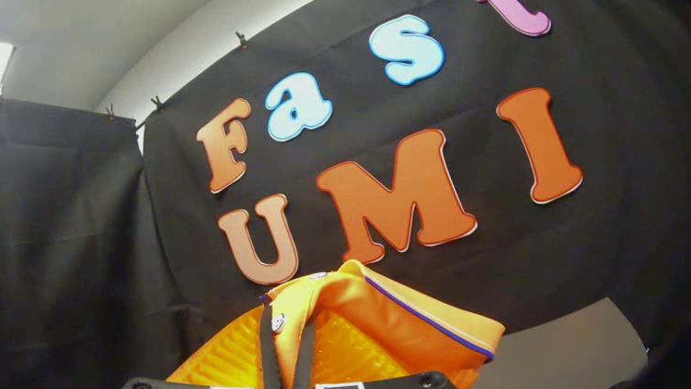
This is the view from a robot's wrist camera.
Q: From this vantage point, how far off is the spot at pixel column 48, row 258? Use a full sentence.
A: The range from the camera to the spot at pixel column 48, row 258 is 61.0 cm.
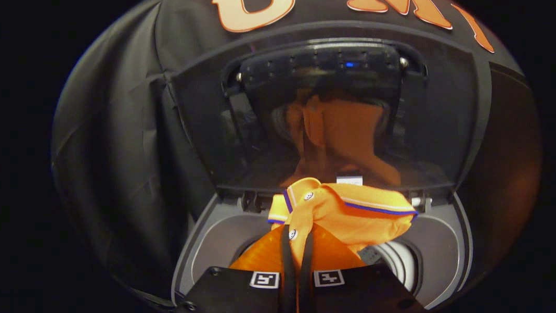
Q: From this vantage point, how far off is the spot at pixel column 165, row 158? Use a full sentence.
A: The range from the camera to the spot at pixel column 165, row 158 is 58.2 cm.
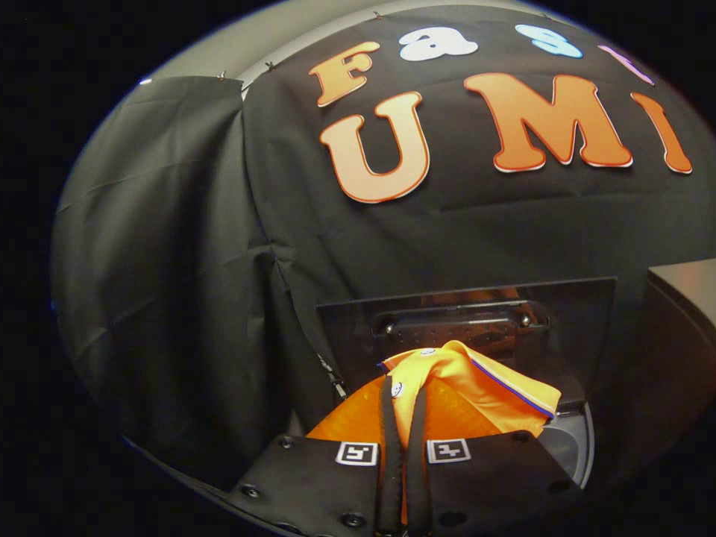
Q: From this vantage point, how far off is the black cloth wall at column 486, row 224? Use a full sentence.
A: The range from the camera to the black cloth wall at column 486, row 224 is 46.3 cm.
